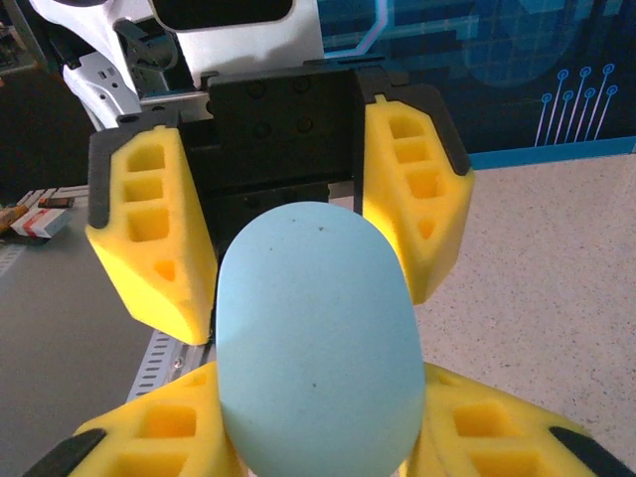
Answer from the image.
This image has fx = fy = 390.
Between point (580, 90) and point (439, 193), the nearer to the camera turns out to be point (439, 193).
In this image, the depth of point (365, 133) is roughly 5.1 inches.
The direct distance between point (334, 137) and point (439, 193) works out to 2.2 inches.
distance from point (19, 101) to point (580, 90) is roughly 43.7 inches
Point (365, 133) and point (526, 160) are 28.1 inches apart.
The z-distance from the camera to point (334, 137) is 6.0 inches.
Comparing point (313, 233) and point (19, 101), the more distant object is point (19, 101).
